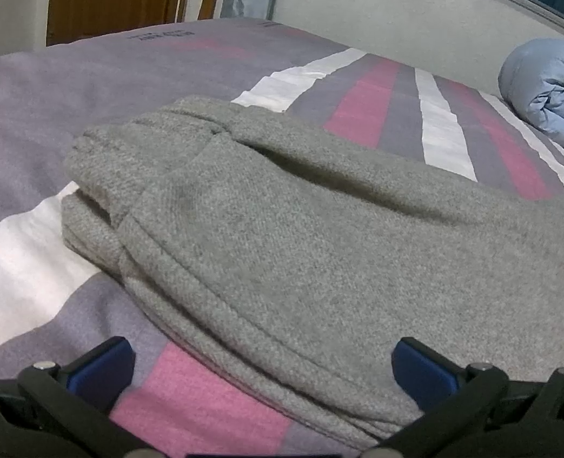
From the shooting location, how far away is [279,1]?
59.53 inches

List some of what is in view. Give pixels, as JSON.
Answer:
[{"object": "grey knitted pants", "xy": [329, 250]}]

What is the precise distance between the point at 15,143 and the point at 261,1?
148.2 centimetres

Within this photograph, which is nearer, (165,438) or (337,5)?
(165,438)

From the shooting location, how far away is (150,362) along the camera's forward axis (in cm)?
12.5

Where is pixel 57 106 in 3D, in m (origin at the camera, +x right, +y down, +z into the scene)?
(-0.189, -0.106, 0.293)

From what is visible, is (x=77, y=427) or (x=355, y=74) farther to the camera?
(x=355, y=74)

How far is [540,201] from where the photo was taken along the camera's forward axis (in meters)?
0.29

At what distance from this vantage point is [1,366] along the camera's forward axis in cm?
10.3

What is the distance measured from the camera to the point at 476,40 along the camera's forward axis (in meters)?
1.39

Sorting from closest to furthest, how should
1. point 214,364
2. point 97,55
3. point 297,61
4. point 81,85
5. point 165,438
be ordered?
point 165,438
point 214,364
point 81,85
point 97,55
point 297,61

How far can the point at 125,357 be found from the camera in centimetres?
11.6

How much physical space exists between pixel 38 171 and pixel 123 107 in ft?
0.42

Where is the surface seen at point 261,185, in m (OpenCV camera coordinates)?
(-0.009, -0.020, 0.187)

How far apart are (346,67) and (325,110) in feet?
1.18

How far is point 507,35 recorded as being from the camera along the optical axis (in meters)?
1.35

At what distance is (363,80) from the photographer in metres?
0.63

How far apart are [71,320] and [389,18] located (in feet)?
5.49
